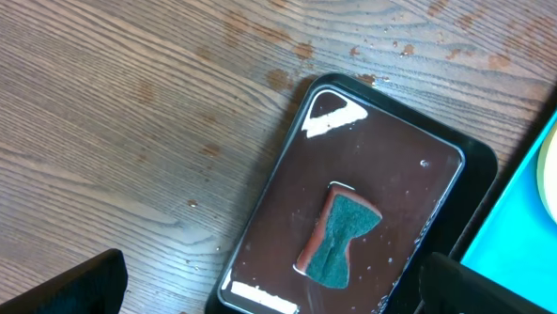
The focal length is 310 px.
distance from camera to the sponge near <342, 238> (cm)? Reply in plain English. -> In this image, the depth of the sponge near <342, 238> is roughly 29.3 centimetres.
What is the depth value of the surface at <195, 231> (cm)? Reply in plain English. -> The surface at <195, 231> lies at roughly 32.0 centimetres from the camera.
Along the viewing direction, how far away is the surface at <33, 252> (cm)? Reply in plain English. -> The camera sees the surface at <33, 252> at a depth of 32.0 centimetres.
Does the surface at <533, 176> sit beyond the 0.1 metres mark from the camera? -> Yes.
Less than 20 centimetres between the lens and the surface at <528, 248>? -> No.
